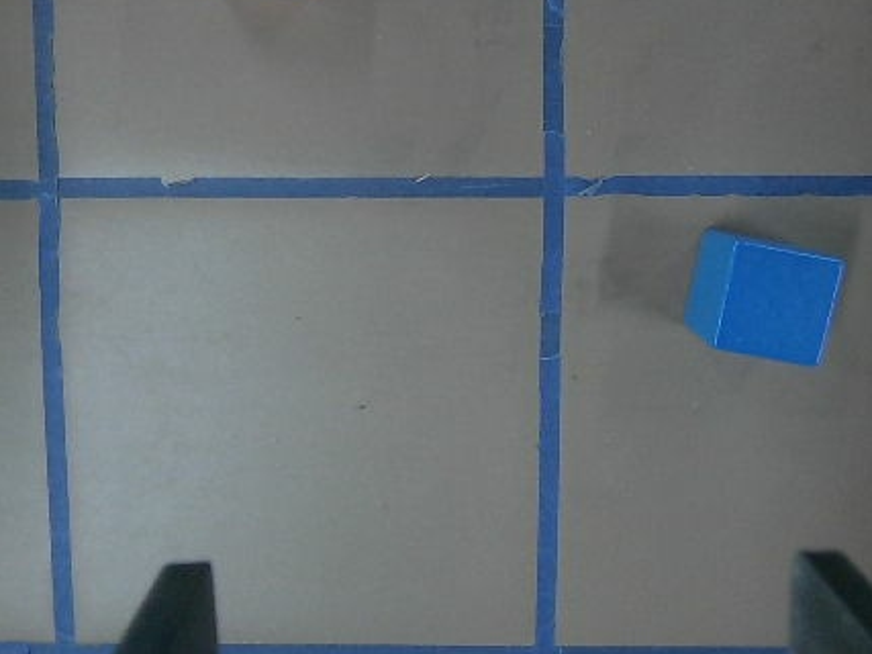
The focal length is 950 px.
* **fingers to the blue block forward along the gripper's pointing direction:** 0.257m
* **sideways move to the blue block:** right 0.135m
